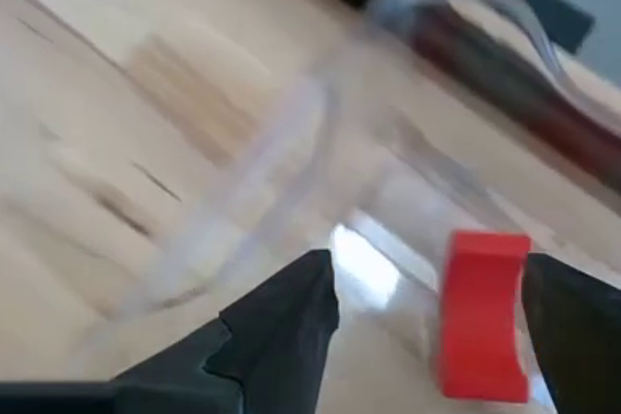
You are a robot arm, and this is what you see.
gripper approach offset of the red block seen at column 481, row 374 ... 6.4 cm
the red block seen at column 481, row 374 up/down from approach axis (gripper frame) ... 8.3 cm down
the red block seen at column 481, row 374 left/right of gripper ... Right
